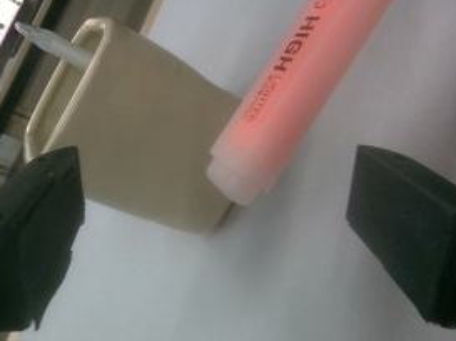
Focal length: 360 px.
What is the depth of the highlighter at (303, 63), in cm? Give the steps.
Actual span: about 2.0 cm
Opposite edges: (279, 48), (335, 84)
Span in pixels = sqrt((335 - 279)^2 + (84 - 48)^2) = 67 px
Distance = focal length * actual span / span in pixels = 360 * 2.0 / 67 = 10.7 cm
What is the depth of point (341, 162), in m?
0.166
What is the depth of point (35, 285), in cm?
7.0
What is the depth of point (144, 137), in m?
0.167
